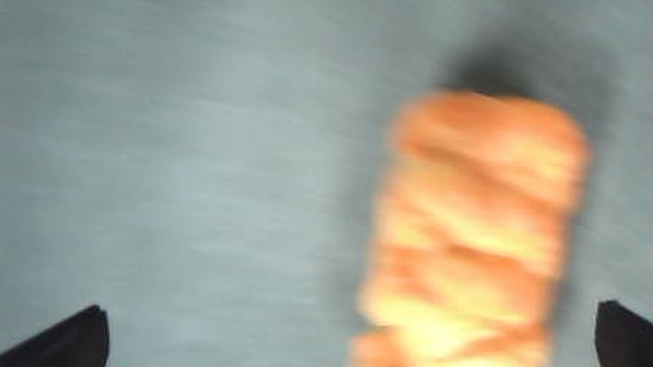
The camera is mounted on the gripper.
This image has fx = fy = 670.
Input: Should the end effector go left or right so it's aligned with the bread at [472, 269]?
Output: To line up with the bread at [472, 269], the gripper must shift right.
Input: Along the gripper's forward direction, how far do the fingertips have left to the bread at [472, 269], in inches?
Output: The forward distance from the fingertips along the gripper's pointing direction to the bread at [472, 269] is 2.9 in.
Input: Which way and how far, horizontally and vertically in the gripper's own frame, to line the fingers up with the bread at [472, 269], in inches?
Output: In gripper coordinates, pointing the fingers straight at the bread at [472, 269] calls for a shift of 1.4 in to the right and 1.2 in down.
